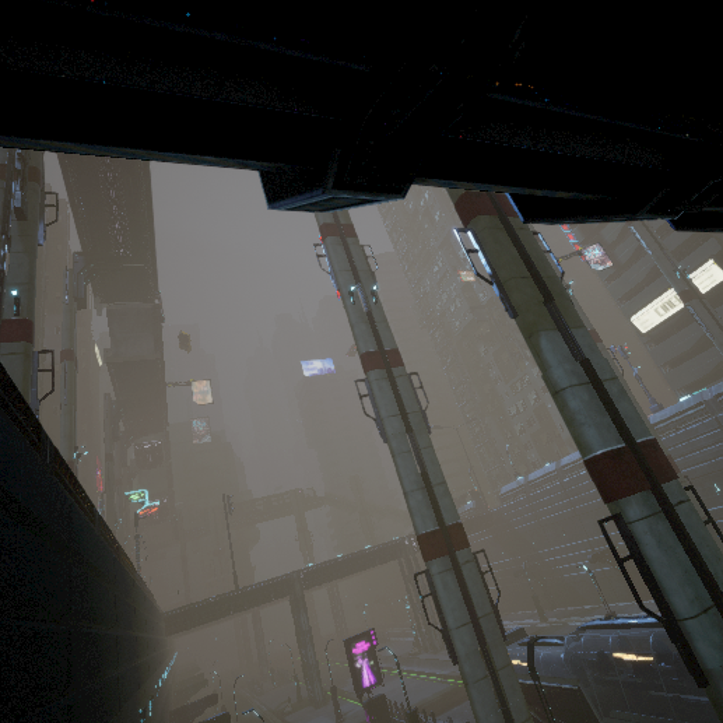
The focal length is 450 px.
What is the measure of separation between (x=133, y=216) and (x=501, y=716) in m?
41.3

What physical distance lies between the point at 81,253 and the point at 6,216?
2196cm

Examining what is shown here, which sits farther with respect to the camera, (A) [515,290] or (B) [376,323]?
(B) [376,323]

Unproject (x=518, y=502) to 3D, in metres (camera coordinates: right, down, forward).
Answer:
(19.25, 17.11, 54.49)

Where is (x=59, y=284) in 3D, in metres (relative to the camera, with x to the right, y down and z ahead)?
(-43.66, -11.35, 66.76)

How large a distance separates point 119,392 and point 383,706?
1827 inches

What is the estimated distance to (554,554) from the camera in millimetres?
49976

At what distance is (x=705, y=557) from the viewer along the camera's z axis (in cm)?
1011

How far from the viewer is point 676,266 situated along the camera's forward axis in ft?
125

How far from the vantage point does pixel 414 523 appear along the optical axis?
1975 centimetres

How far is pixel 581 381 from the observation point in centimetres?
1170

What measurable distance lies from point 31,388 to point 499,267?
17718 mm

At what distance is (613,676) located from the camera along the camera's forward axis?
1664cm

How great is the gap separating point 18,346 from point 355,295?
15.0m

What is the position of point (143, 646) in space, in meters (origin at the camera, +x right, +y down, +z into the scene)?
(-8.86, 11.62, 19.27)

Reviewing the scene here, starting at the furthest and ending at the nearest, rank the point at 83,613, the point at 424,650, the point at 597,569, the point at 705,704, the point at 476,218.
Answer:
the point at 424,650
the point at 597,569
the point at 705,704
the point at 476,218
the point at 83,613

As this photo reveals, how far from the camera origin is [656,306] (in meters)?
46.8

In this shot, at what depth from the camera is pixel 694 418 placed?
35.3 metres

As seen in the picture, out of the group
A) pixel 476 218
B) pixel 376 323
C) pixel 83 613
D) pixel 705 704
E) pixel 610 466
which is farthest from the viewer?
pixel 376 323

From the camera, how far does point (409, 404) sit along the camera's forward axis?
73.1ft

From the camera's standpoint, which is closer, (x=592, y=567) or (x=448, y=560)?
(x=448, y=560)

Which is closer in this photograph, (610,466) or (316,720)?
(610,466)

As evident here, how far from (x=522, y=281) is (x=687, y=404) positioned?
3215 centimetres
